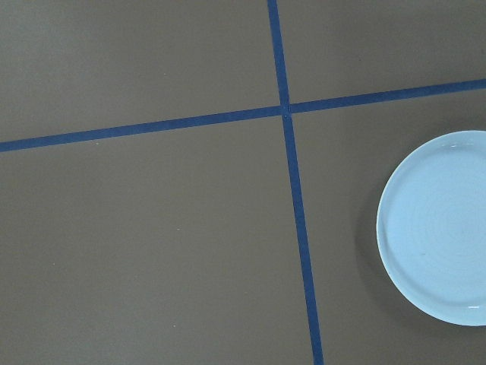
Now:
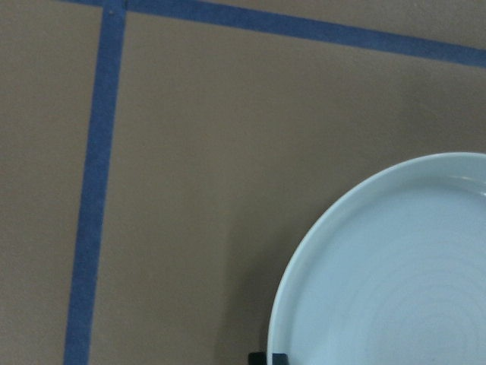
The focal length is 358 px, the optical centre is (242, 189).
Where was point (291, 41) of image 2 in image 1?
[366, 105]
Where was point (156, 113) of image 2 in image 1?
[313, 153]
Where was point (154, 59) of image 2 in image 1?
[307, 130]
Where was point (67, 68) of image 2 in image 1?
[273, 144]
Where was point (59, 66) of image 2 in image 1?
[270, 144]
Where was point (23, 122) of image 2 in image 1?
[262, 171]
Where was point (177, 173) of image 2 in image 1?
[328, 177]
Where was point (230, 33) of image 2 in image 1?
[337, 110]
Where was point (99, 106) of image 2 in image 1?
[289, 156]
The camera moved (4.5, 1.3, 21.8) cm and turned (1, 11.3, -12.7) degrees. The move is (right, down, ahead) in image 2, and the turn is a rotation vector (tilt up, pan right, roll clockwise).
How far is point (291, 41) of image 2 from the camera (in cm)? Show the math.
Match in image 1: (366, 105)
Lens distortion: small
Corrected for the turn = (366, 105) rotated by (-1, -11.3, 12.7) degrees = (305, 136)
Parallax in y = 136 - 41 = 95 px
Pixels from centre = 136 - 189 = -53 px
Depth = (focal length × move down - pixels from centre × move ahead) / parallax = (358 × 1.3 - (-53) × 21.8) / 95 = (465.4 - (-1155.4)) / 95 = 1620.8 / 95 = 17.1 cm
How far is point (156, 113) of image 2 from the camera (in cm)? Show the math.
Match in image 1: (313, 153)
Lens distortion: small
Corrected for the turn = (313, 153) rotated by (-1, -11.3, 12.7) degrees = (247, 168)
Parallax in x = 247 - 156 = 91 px
Pixels from centre = 247 - 242 = 5 px
Depth = (focal length × move right - pixels from centre × move ahead) / parallax = (358 × 4.5 - 5 × 21.8) / 91 = (1611 - 109) / 91 = 1502 / 91 = 16.5 cm
